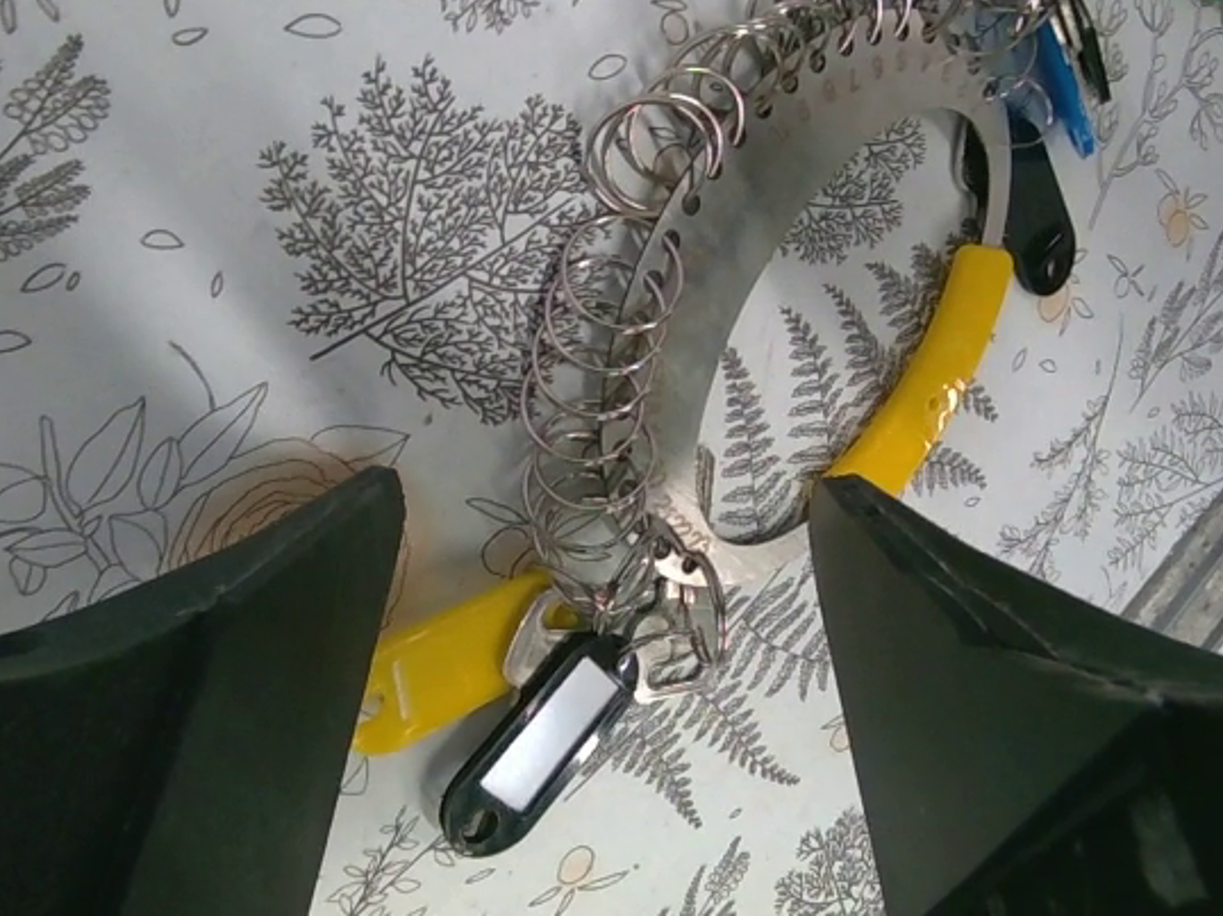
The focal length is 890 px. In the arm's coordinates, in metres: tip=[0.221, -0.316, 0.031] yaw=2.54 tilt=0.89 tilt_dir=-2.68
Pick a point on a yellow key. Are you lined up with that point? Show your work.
Yellow key: at (439, 667)
Where the gripper would land if it went straight down: (547, 470)
Error right in the picture ≈ -0.024 m
Error up in the picture ≈ -0.031 m
Picture right, in the arm's axes = (cos(yaw), sin(yaw)) = (cos(2.54), sin(2.54)) = (-0.824, 0.566)
Picture up, in the arm's axes = (-sin(yaw), cos(yaw)) = (-0.566, -0.824)
Move = error right · picture right + error up · picture up = -0.024 · (-0.824, 0.566) + (-0.031) · (-0.566, -0.824) = (0.037, 0.012) m
New position = tip + move = (0.221, -0.316) + (0.037, 0.012) = (0.258, -0.304) m
Length of the move = √(0.037² + 0.012²) = 0.039 m
Lined up (within 0.02 m)? 0.039 ≥ 0.02, so no
